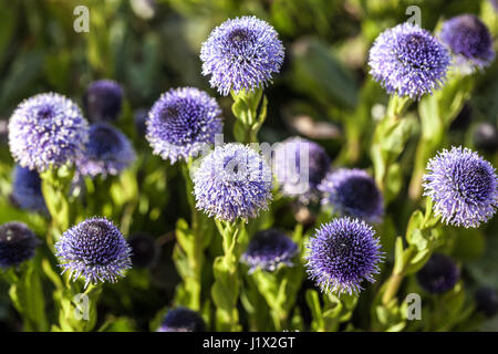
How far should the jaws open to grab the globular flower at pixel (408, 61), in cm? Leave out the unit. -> 1.9
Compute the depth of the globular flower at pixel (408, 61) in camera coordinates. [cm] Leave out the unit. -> 18.8
